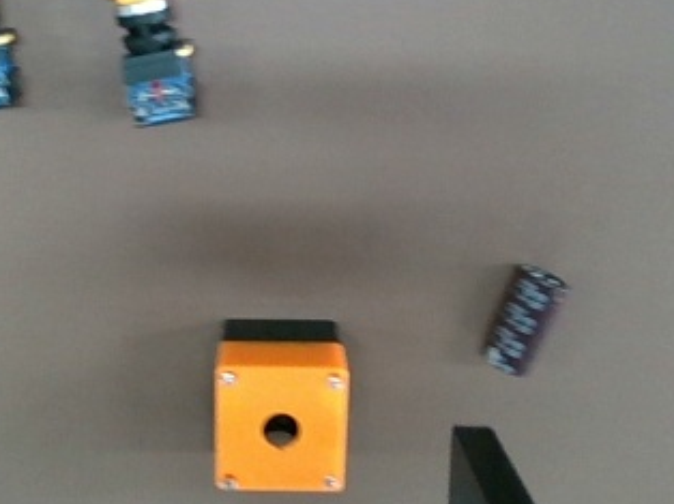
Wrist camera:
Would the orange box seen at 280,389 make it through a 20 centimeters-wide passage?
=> yes
